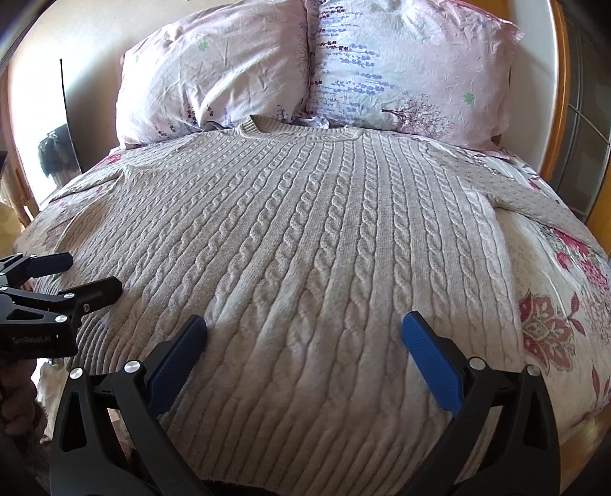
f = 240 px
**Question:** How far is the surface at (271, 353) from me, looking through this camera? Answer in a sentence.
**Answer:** From where the picture was taken, the surface at (271, 353) is about 0.104 meters away.

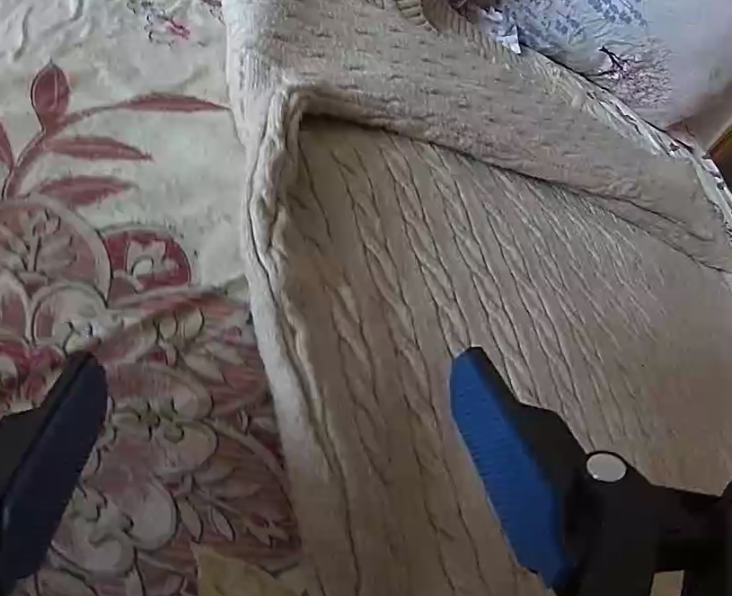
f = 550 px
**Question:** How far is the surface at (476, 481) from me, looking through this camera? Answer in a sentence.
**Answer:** From where the picture was taken, the surface at (476, 481) is about 0.161 meters away.

